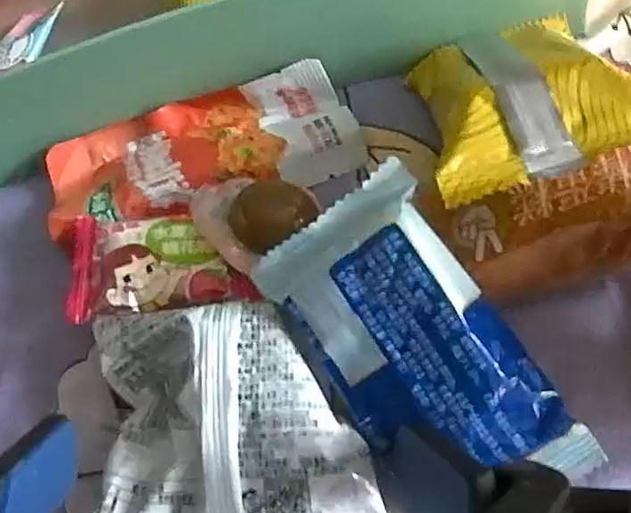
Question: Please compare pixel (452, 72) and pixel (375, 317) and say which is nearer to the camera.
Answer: pixel (375, 317)

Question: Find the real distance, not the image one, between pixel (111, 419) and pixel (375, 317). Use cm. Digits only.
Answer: 9.9

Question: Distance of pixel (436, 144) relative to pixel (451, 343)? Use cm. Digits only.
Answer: 9.5

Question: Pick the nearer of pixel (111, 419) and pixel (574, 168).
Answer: pixel (574, 168)

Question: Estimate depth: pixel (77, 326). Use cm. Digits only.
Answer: 23.0

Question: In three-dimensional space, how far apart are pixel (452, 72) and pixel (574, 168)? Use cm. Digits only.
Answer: 6.6

